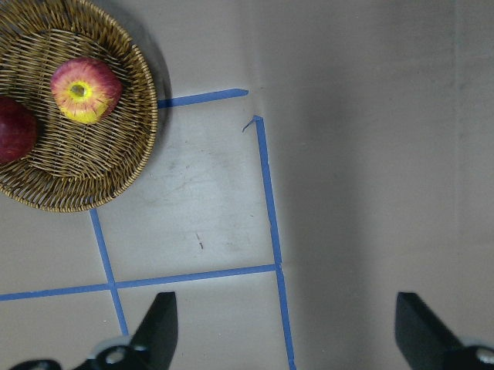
1. How far off is the apple located at 86,89 from whoever took this picture?
About 0.371 m
2. How far off is the basket located at 79,166 from whoever took this picture?
About 0.451 m
3. will need to grip the apple located at 86,89, how wide is it
About 0.068 m
